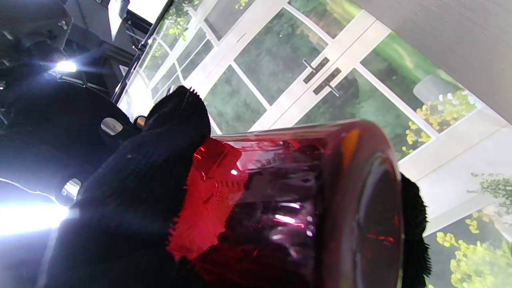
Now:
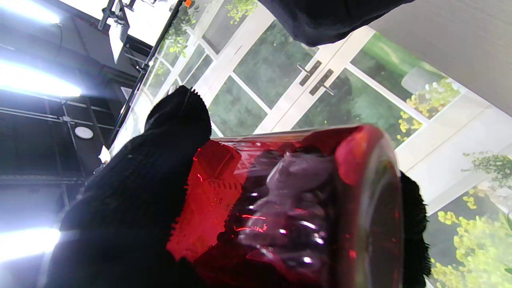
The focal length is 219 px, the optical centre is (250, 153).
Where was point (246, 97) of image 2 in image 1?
[246, 89]
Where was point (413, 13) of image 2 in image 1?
[438, 14]
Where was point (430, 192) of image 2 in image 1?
[431, 211]
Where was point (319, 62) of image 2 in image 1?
[326, 59]
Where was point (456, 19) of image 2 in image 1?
[489, 26]
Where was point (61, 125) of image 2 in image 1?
hidden
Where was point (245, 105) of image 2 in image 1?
[244, 99]
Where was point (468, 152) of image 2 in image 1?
[477, 172]
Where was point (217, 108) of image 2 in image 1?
[214, 98]
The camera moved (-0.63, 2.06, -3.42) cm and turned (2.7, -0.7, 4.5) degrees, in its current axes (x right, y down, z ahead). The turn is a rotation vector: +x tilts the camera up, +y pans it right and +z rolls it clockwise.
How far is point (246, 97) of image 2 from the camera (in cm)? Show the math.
Match in image 1: (246, 89)
Lens distortion: small
With the camera's turn undone = (246, 89) rotated by (-2.7, 0.7, -4.5) degrees = (244, 100)
Parallax in y = 100 - 97 = 3 px, too small to triangulate
Depth ~ 68.2 cm
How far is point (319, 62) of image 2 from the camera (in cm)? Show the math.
Match in image 1: (326, 59)
Lens distortion: small
With the camera's turn undone = (326, 59) rotated by (-2.7, 0.7, -4.5) degrees = (320, 65)
Parallax in y = 65 - 62 = 3 px, too small to triangulate
Depth ~ 55.3 cm
